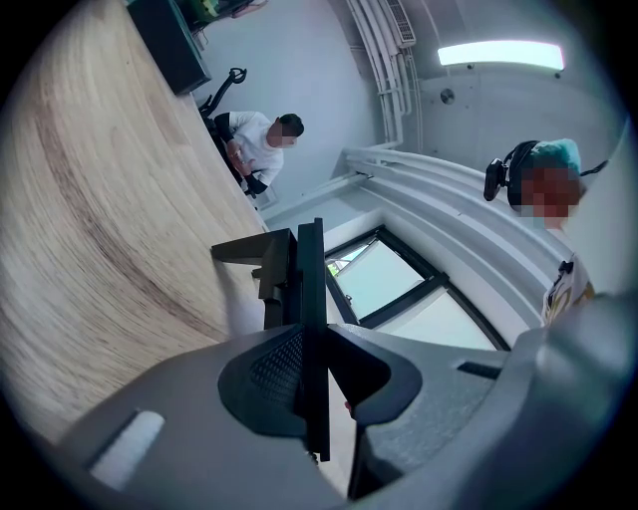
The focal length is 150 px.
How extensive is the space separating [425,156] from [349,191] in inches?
48.04

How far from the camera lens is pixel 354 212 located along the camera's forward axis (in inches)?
65.32

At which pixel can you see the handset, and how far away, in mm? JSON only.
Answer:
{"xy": [312, 290], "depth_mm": 110}

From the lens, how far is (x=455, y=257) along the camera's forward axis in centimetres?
89.7

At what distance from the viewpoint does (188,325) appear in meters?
0.081

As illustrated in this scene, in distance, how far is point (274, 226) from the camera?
6.749 ft

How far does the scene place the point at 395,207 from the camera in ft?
4.956

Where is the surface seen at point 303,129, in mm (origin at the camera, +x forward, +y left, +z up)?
(800, 96, 783)

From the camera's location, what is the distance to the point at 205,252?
0.451ft

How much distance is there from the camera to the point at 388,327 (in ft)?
3.345

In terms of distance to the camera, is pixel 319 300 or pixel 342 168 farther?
pixel 342 168

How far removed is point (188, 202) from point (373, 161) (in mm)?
2253

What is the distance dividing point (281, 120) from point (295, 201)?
1159 millimetres

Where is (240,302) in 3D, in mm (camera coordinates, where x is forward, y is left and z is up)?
(162, 92, -59)

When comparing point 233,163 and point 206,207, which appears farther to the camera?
point 233,163

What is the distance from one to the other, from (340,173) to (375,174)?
0.790m

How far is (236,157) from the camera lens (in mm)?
773

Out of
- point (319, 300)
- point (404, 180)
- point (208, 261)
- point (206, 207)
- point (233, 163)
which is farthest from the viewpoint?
point (404, 180)
